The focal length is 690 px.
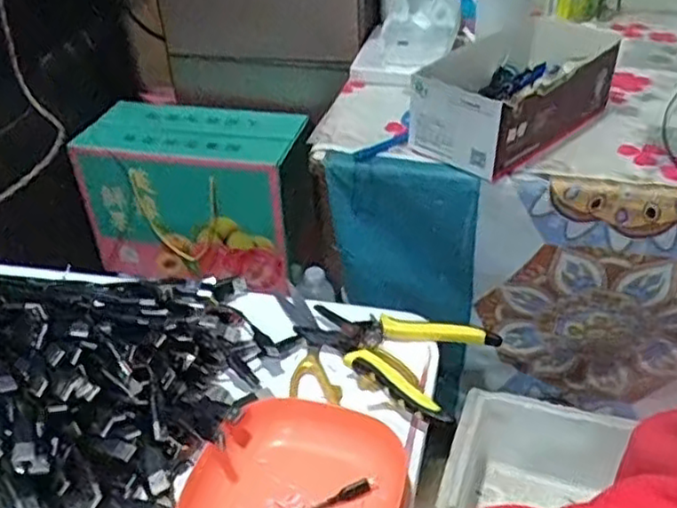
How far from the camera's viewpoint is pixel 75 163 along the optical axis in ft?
3.325

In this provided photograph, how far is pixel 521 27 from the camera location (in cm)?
89.5

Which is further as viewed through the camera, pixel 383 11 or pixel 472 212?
pixel 383 11

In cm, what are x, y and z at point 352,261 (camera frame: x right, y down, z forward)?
(1.8, 1.0, 91.1)

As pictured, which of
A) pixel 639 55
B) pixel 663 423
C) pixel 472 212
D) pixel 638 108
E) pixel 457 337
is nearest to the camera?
pixel 663 423

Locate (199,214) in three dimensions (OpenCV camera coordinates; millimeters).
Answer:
(-202, -57, 1007)

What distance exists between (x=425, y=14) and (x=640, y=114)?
302 millimetres

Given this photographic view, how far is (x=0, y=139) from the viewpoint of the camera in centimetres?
84.7

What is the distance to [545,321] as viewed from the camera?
2.900 ft

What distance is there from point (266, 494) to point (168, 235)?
0.629 metres

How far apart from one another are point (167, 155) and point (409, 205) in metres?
0.359

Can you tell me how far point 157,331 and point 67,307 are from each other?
8.0 centimetres

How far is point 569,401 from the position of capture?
0.979 m

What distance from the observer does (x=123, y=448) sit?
1.558ft

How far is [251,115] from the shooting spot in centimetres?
102.7

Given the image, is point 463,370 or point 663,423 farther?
point 463,370

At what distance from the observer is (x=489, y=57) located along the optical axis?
0.962m

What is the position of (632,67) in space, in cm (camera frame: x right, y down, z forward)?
(40.8, -26.0, 96.3)

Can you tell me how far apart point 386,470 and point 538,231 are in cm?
40.7

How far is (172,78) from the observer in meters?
1.099

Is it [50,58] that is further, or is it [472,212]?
[50,58]

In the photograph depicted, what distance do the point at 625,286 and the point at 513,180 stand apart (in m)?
0.196

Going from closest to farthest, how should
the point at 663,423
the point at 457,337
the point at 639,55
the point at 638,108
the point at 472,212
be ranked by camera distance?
the point at 663,423 → the point at 457,337 → the point at 472,212 → the point at 638,108 → the point at 639,55
